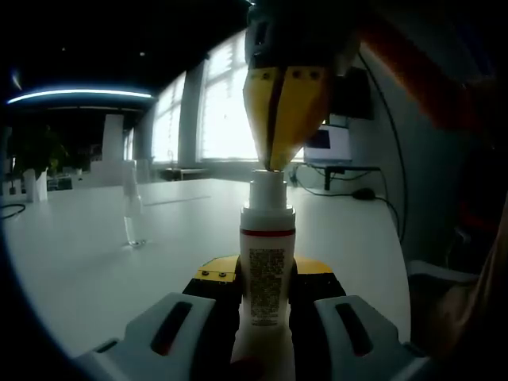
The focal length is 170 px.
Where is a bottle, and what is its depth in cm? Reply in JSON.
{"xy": [267, 220], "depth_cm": 7.7}
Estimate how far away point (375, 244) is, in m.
0.19
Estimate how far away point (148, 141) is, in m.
3.49
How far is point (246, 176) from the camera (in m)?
1.78
